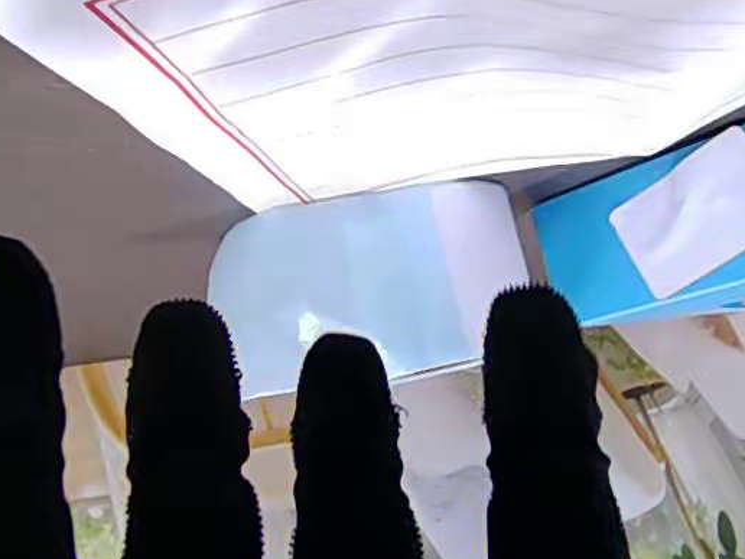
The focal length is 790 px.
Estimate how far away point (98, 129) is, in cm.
17.8
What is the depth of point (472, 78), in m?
0.194
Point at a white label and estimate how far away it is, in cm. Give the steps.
Location: (696, 214)
Opposite edges: (673, 169), (731, 260)
Span in the image = √((731 - 673)² + (260 - 169)²) = 108 px
Physical span ≈ 4.1 cm
Distance = focal length × physical span / span in the image = 790 × 4.1 / 108 = 30.0 cm
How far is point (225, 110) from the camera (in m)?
0.182
